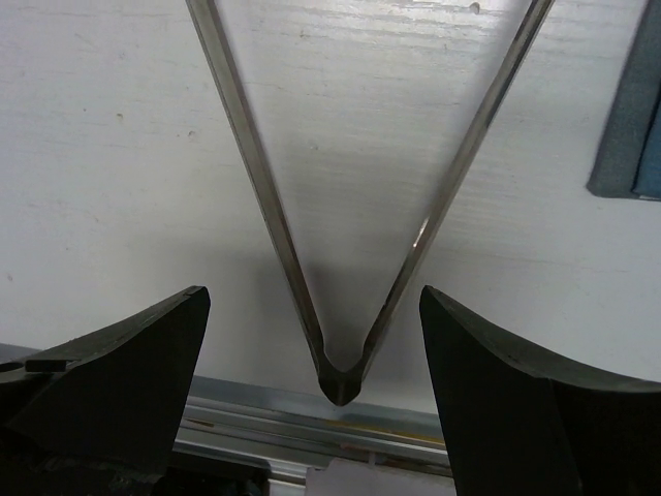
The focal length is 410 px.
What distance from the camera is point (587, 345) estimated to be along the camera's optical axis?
0.615 feet

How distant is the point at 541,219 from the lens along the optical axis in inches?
6.65

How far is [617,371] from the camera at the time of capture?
19.0 cm

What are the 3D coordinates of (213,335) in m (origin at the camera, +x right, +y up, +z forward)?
(-0.062, -0.043, 0.214)

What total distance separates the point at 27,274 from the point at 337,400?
179 mm

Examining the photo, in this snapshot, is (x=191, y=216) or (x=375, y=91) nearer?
(x=375, y=91)

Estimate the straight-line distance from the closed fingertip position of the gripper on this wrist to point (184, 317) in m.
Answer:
0.05

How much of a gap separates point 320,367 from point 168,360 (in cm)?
10.2

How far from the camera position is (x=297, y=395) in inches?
8.75

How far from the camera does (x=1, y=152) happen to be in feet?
0.63

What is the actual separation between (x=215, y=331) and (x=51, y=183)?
0.11 metres

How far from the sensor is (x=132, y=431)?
0.10 m

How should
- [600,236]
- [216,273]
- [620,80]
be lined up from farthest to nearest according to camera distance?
[216,273], [600,236], [620,80]

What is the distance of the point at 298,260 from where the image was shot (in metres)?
0.19

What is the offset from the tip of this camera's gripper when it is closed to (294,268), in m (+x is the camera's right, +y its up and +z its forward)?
(-0.011, 0.010, 0.042)

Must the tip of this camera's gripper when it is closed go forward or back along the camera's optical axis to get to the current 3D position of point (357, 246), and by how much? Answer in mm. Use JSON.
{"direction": "forward", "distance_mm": 35}

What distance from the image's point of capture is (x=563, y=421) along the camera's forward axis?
60 millimetres

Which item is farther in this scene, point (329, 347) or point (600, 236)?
point (329, 347)

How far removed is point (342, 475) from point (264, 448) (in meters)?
0.05

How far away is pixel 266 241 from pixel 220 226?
0.02 m

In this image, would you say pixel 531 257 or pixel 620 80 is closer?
pixel 620 80

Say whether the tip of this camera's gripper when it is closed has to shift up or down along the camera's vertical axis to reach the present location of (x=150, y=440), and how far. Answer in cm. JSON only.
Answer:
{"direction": "down", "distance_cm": 3.2}

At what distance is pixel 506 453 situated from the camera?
0.08 metres

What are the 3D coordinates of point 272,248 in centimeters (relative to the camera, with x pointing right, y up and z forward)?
(-2.8, 0.3, 19.0)

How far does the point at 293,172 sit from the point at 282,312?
0.231ft

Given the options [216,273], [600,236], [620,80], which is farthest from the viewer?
[216,273]

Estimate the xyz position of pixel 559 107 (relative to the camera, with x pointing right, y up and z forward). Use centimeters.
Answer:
(8.7, 5.6, 15.3)
